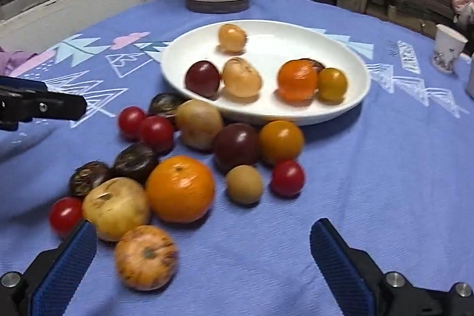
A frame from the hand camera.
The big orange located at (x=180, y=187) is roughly 4.6 cm across.
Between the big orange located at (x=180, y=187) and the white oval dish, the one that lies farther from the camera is the white oval dish.
